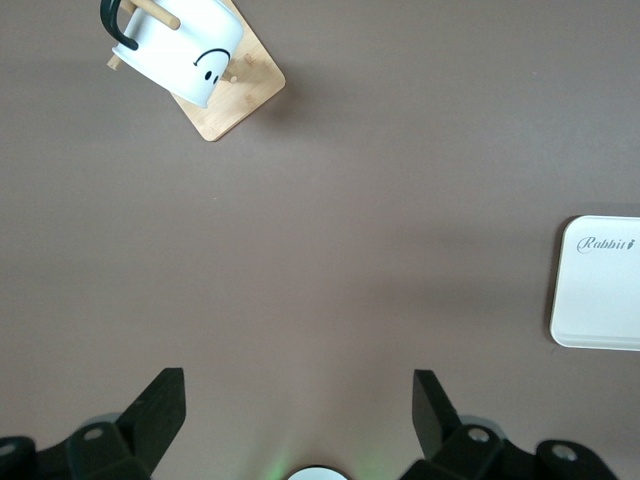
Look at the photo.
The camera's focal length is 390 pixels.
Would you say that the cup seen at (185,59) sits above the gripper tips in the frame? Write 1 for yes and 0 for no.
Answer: 1
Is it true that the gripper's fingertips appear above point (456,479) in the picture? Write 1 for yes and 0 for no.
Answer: 1
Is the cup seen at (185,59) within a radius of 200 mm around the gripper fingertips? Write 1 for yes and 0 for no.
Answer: 0
